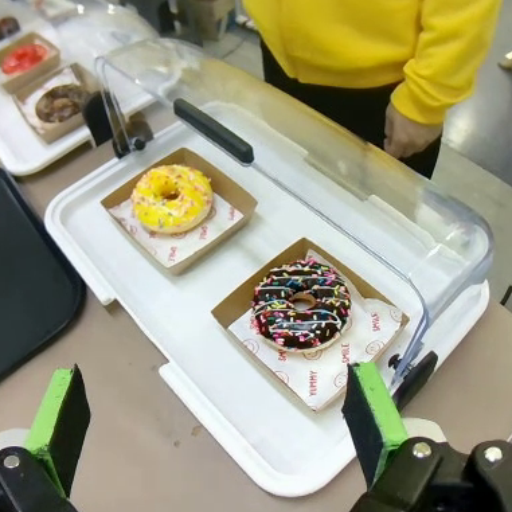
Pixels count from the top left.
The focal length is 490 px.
Hey, how wide's the donut at (307, 282), in cm? Return JSON.

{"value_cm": 9.2}

What is the direct line distance between the smooth white plastic tray at (243, 407) and the donut at (307, 282), in cm? Return JSON.

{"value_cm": 13.2}

Need to know the nearer one: the cardboard holder at (223, 184) or the smooth white plastic tray at (243, 407). Return JSON.

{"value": "smooth white plastic tray"}

